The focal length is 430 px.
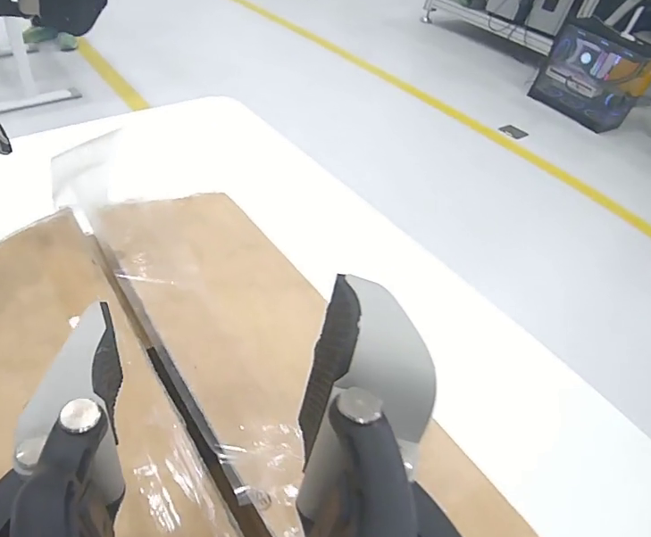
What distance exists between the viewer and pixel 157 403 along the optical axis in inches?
8.08

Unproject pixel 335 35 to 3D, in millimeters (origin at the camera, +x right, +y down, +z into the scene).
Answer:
(45, -1573, 3102)

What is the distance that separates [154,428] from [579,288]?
68.52 inches

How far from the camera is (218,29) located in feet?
9.431

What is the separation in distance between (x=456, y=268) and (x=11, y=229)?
1.392 meters

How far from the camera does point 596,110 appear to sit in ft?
8.821

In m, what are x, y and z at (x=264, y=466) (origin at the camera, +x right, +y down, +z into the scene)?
(-0.029, 0.096, 0.199)

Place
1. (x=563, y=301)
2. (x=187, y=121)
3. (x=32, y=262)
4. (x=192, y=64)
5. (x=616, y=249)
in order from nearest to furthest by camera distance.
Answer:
(x=32, y=262) < (x=187, y=121) < (x=563, y=301) < (x=616, y=249) < (x=192, y=64)

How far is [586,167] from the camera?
92.16 inches

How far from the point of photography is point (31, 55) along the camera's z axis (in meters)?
2.174

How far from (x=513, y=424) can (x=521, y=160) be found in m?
2.060

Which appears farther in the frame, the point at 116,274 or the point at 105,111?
the point at 105,111

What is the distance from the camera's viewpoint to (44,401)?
7.7 centimetres

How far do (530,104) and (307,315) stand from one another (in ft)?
9.597

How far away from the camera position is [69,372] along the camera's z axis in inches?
3.35

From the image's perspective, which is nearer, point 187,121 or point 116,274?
point 116,274

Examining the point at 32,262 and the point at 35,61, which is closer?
the point at 32,262

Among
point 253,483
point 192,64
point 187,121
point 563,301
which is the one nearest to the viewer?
point 253,483

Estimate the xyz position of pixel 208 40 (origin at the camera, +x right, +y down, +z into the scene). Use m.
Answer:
(-0.743, -1.443, 2.726)

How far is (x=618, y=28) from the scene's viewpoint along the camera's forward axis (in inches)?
107.38

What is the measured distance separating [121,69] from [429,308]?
239.7 centimetres

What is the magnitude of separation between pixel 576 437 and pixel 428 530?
18.17 inches

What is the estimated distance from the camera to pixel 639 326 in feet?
5.202
